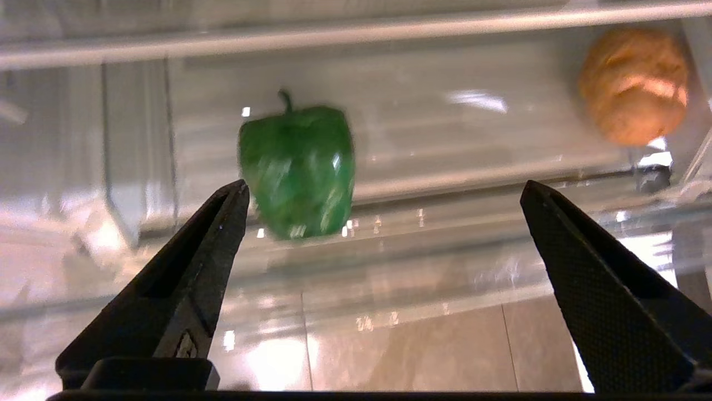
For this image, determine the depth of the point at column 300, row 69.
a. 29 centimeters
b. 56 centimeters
a.
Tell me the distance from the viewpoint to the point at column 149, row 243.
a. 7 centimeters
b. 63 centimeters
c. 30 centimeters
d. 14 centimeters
c.
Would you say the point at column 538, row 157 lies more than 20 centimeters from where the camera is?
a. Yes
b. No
a.
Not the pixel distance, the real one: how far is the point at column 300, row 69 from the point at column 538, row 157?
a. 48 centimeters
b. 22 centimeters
b.
